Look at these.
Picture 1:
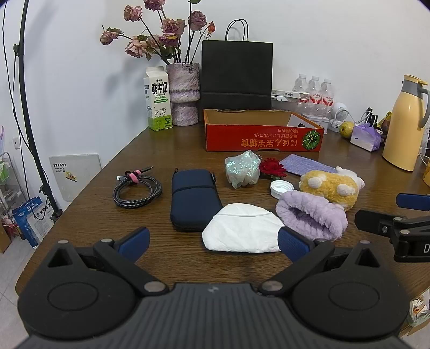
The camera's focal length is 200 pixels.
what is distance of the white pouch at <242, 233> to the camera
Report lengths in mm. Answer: Roughly 228 millimeters.
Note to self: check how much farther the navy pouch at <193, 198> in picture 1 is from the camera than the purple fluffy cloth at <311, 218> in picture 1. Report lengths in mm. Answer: 47 millimeters more distance.
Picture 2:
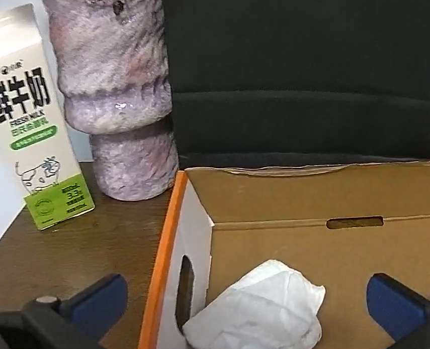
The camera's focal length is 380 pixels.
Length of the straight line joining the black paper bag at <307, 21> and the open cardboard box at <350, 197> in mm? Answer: My estimate is 167 millimeters.
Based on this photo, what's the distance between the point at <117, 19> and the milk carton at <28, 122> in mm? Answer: roughly 132 millimeters
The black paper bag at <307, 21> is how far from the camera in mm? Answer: Roughly 289 millimeters from the viewpoint.
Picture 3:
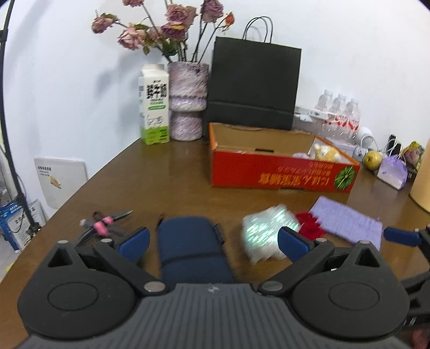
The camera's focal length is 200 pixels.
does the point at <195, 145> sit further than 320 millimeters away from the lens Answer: Yep
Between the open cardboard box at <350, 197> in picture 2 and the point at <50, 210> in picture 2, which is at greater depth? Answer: The point at <50, 210> in picture 2 is further away.
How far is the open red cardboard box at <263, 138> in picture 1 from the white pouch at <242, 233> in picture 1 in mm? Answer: 325 millimeters or so.
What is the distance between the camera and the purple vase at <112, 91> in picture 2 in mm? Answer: Looks like 337 millimeters.
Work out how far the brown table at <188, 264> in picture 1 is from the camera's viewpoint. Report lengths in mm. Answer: Maybe 216 millimeters.
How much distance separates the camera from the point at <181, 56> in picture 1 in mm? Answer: Maybe 699 millimeters.
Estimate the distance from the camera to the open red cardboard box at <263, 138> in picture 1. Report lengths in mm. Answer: About 492 millimeters from the camera.
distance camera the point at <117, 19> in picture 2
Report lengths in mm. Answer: 306 millimeters.
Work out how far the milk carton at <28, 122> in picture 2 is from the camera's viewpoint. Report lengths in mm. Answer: Its depth is about 338 millimeters.
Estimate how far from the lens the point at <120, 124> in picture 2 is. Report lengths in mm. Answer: Approximately 354 millimeters.
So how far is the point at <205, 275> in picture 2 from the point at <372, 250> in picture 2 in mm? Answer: Roughly 155 millimeters in a straight line.
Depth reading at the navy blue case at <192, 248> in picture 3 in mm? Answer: Looks like 198 millimeters.
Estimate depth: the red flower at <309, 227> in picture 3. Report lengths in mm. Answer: Its depth is about 233 millimeters.
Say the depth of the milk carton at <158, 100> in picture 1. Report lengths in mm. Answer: Looks like 654 millimeters.
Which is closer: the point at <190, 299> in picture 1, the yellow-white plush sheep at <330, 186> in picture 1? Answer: The point at <190, 299> in picture 1 is nearer.
